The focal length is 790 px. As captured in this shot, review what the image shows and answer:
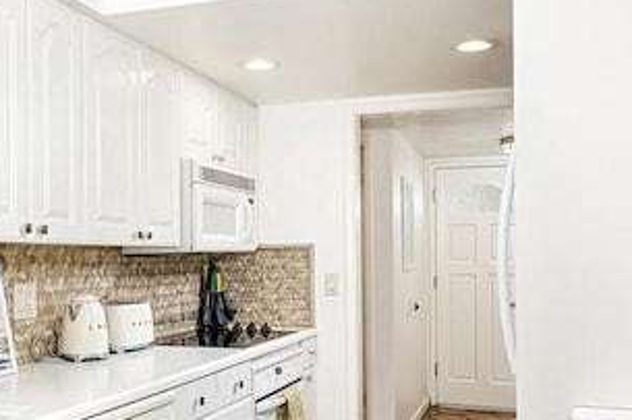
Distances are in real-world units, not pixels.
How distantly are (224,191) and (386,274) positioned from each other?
1905 millimetres

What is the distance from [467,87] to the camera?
13.9ft

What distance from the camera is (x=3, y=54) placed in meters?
2.30

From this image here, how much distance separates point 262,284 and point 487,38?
185cm

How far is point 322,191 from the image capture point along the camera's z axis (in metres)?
4.37

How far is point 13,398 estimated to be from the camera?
82.7 inches

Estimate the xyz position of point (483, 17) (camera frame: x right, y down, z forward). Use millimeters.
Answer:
(585, -675, 3022)

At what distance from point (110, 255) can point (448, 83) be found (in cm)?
187

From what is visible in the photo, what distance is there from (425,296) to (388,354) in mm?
1779

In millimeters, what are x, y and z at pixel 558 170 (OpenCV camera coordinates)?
(620, -94, 2175)

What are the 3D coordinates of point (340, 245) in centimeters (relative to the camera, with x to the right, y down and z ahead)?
(13, 20, 433)

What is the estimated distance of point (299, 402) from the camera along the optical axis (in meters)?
3.78

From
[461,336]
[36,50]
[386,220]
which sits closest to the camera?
[36,50]

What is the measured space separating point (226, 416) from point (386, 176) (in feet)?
9.11

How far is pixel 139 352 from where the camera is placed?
3183mm

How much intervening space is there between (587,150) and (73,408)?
148 centimetres

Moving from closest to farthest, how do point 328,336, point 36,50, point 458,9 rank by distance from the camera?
point 36,50, point 458,9, point 328,336

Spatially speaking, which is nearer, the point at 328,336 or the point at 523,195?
the point at 523,195

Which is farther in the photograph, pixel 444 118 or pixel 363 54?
pixel 444 118

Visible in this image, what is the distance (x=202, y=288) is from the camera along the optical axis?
4.45m

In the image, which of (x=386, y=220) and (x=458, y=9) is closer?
(x=458, y=9)

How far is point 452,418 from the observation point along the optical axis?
6422 millimetres

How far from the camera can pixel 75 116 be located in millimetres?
2670
